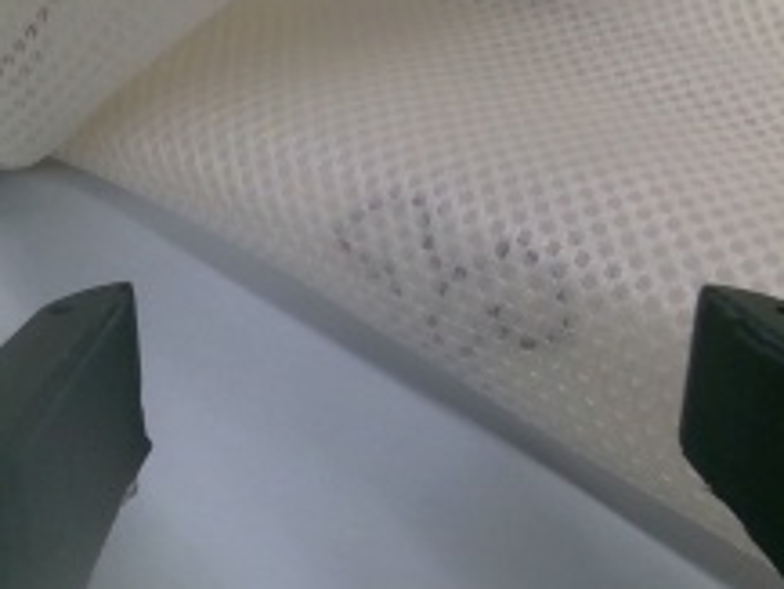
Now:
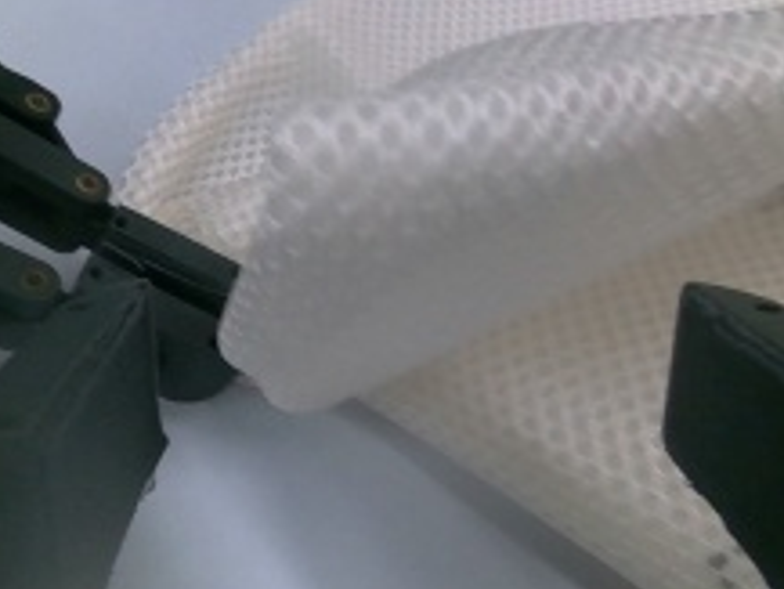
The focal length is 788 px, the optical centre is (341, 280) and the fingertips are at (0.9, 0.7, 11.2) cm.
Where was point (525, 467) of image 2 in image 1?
[247, 219]
